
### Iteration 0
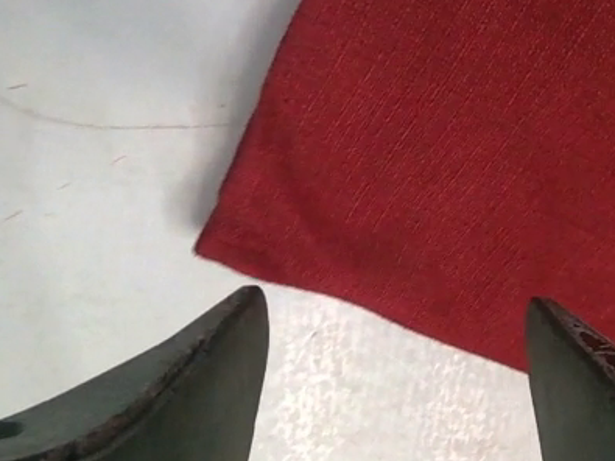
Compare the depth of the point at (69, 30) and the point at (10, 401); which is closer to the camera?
the point at (69, 30)
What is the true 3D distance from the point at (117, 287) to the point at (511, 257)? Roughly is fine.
0.12 m
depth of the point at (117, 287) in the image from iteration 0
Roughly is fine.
0.21 m

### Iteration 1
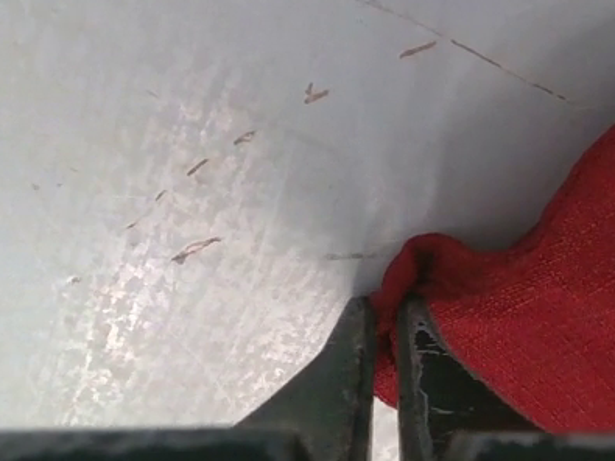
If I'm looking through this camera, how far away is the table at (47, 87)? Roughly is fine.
0.12 m
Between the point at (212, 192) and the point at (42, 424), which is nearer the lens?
the point at (212, 192)
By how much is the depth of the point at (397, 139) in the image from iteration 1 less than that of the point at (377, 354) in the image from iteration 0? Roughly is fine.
0.11 m
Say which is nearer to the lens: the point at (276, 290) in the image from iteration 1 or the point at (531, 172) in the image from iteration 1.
the point at (531, 172) in the image from iteration 1
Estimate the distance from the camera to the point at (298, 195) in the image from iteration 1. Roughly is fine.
0.13 m
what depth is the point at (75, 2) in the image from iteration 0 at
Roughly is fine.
0.16 m
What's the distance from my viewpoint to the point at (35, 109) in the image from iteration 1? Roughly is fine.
0.12 m
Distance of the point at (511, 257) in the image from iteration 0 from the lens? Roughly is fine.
0.20 m
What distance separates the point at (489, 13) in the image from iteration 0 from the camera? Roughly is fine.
0.16 m
